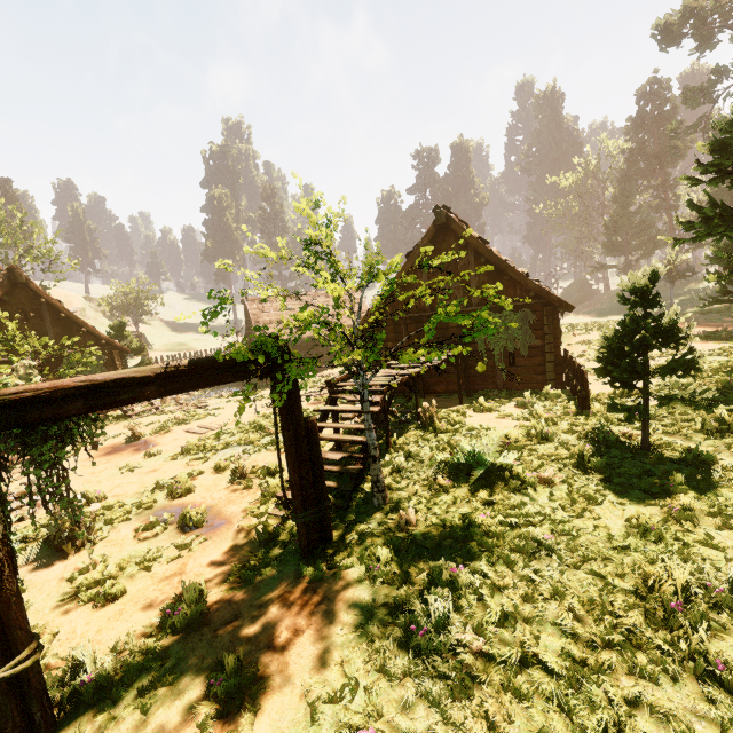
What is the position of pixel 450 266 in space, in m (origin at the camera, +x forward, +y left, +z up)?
(23.98, -5.51, 6.56)

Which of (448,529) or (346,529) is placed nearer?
(448,529)

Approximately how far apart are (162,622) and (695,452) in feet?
30.4

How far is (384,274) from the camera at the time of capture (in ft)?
26.6

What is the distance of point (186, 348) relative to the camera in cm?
5747

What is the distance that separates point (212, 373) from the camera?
4.97m

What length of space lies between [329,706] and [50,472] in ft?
12.3

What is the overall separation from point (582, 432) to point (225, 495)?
8576 millimetres

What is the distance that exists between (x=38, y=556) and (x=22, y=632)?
469cm

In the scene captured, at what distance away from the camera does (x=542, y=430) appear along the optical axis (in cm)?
841

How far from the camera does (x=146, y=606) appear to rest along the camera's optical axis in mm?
5562

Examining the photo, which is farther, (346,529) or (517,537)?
(346,529)

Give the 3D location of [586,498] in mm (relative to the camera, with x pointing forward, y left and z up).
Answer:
(6062, -3647, -2188)

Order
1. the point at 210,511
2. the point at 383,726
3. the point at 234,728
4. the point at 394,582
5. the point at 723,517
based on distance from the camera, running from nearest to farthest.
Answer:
the point at 383,726 < the point at 234,728 < the point at 394,582 < the point at 723,517 < the point at 210,511

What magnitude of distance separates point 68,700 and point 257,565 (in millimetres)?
2533

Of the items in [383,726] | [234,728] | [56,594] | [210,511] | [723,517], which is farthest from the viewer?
[210,511]

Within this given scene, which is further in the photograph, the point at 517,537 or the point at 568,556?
the point at 517,537

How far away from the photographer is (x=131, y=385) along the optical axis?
4.37 m

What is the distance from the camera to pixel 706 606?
380 cm

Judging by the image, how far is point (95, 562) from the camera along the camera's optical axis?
22.4 feet

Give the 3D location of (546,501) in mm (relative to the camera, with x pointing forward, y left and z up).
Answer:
(6078, -2992, -2232)

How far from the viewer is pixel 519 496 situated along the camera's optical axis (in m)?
6.29

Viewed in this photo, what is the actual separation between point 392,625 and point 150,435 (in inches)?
537
